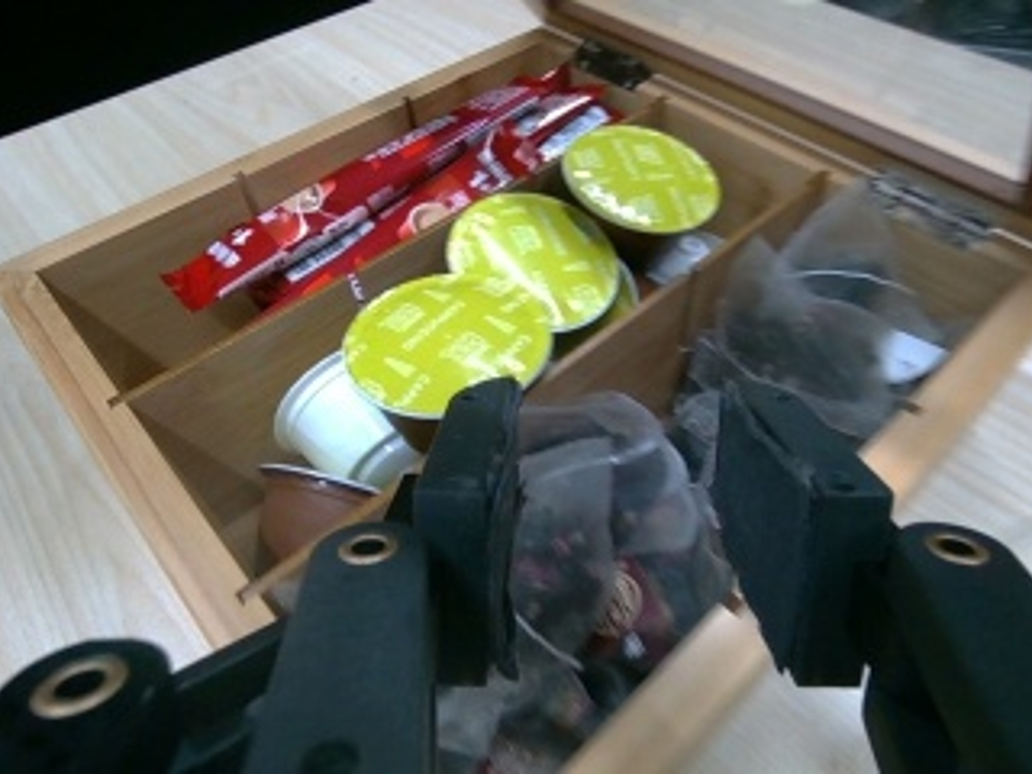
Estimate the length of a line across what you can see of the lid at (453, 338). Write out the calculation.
True size: about 5.1 cm
Edge pixels: (353, 375), (541, 307)
Apparent size = sqrt((541 - 353)^2 + (375 - 307)^2) = 200 px
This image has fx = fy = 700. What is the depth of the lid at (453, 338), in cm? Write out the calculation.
Distance from the camera = focal length * true size / apparent size = 700 * 5.1 / 200 = 17.8 cm
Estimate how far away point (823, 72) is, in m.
0.222
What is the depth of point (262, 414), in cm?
20.6
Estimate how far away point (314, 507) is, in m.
0.177
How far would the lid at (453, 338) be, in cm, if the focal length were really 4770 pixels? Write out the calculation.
Distance from the camera = focal length * true size / apparent size = 4770 * 5.1 / 200 = 121.6 cm
